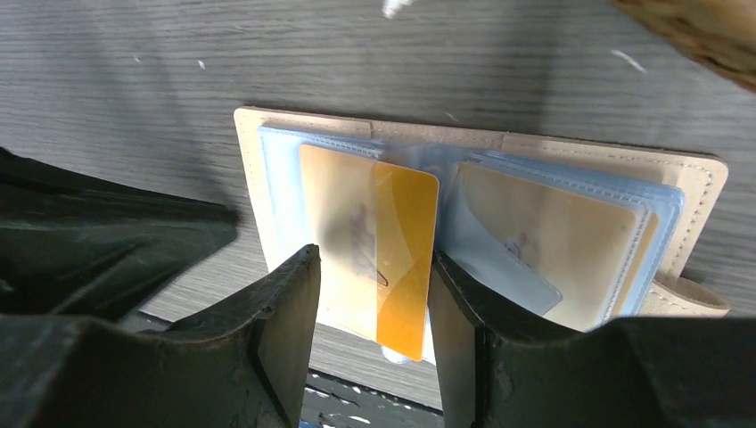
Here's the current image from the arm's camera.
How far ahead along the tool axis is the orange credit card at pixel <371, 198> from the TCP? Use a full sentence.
Counting only the direction the gripper points, the orange credit card at pixel <371, 198> is ahead of the jaw tips by 0.9 centimeters.
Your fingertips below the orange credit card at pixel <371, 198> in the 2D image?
Yes.
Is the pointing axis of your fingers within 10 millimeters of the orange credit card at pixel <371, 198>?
no
